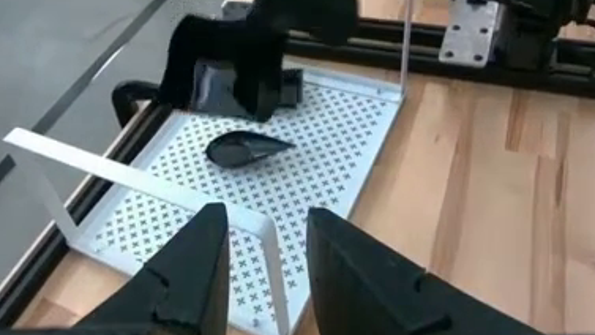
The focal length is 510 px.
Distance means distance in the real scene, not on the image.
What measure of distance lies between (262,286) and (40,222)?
1.401 meters

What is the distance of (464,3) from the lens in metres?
0.647

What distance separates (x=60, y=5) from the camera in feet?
8.311

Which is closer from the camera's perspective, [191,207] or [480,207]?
[191,207]

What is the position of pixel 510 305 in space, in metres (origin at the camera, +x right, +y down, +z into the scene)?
(0.161, 0.105, 0.424)

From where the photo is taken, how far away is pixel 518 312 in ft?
1.377

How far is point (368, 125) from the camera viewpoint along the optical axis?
55.7 cm

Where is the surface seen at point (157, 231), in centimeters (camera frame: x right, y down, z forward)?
(-13.6, 6.2, 48.3)

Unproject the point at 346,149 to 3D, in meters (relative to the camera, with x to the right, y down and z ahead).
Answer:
(0.048, -0.019, 0.537)

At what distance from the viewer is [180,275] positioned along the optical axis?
0.237ft

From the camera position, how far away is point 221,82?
1.291 feet

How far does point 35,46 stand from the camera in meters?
2.299

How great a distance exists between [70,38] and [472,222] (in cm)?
232.3

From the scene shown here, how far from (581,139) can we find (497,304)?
0.675ft

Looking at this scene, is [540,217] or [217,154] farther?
[217,154]

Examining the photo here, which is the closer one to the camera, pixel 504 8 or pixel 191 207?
pixel 191 207

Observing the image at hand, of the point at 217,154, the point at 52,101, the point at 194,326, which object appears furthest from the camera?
the point at 52,101

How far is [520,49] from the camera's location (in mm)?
562

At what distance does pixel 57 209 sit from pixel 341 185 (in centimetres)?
26.6

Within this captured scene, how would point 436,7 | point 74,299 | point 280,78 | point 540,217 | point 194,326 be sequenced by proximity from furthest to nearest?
1. point 436,7
2. point 540,217
3. point 74,299
4. point 280,78
5. point 194,326

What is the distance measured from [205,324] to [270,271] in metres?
0.258

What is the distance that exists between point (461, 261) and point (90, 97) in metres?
1.878

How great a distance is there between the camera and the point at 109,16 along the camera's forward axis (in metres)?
2.422
